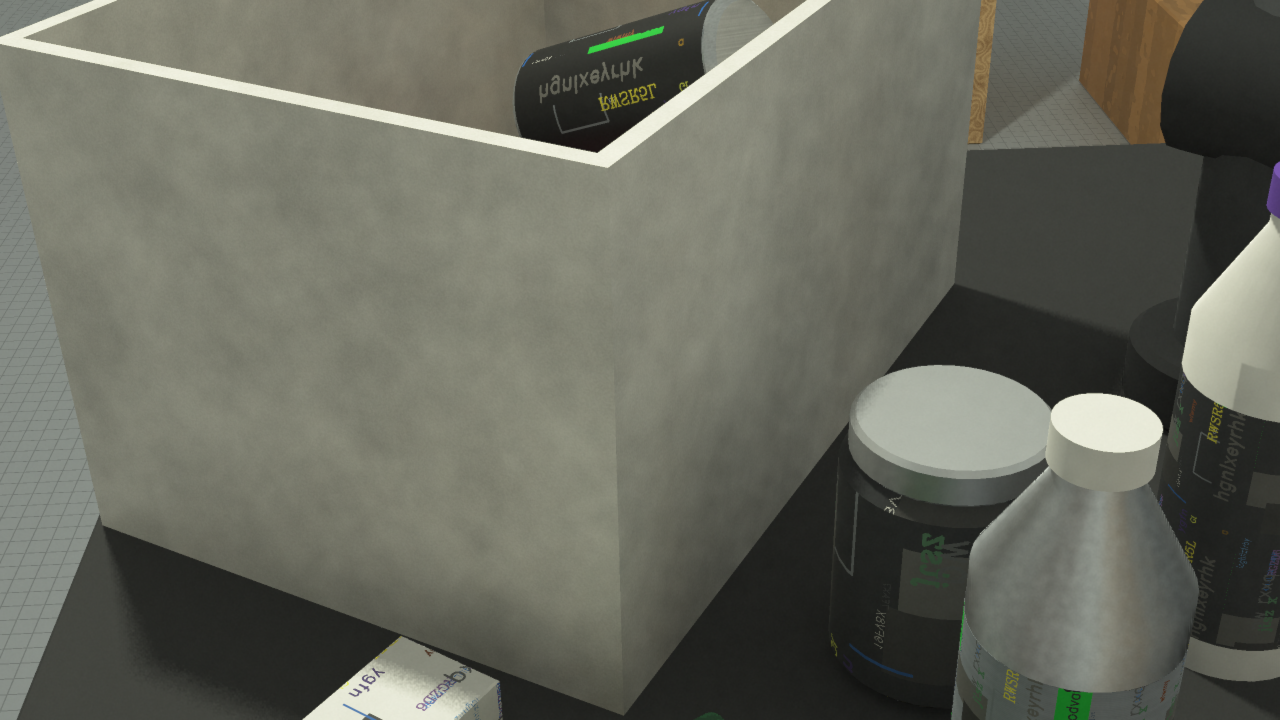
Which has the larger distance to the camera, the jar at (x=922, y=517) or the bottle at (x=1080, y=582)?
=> jar
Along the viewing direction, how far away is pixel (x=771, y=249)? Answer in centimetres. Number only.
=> 61.2
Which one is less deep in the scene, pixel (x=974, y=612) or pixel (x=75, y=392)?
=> pixel (x=974, y=612)
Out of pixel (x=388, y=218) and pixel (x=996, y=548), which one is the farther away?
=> pixel (x=388, y=218)
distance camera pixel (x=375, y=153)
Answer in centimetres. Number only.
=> 51.6
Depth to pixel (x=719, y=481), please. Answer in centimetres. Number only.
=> 61.9
